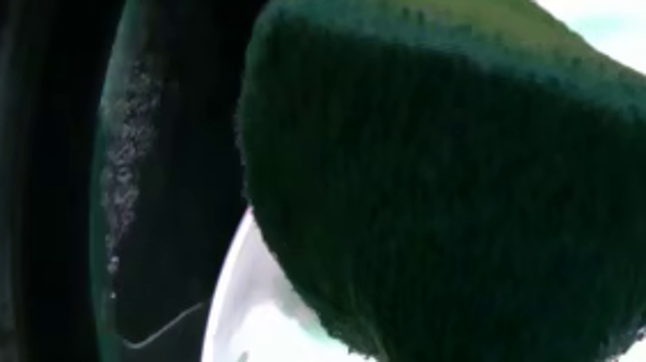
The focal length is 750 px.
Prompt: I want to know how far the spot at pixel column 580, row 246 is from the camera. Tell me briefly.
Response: Somewhere near 0.071 m.

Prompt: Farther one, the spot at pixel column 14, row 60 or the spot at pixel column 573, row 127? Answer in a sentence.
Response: My answer is the spot at pixel column 14, row 60.

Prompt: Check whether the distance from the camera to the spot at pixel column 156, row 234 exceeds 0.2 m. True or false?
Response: false

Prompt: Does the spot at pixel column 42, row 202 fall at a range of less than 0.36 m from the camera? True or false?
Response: true

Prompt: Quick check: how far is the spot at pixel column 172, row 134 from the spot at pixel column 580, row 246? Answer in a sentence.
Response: I get 0.103 m.

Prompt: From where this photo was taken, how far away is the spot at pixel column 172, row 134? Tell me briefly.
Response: Roughly 0.157 m from the viewpoint.

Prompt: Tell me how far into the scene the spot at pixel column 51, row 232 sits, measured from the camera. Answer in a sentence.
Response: I'd estimate 0.155 m.

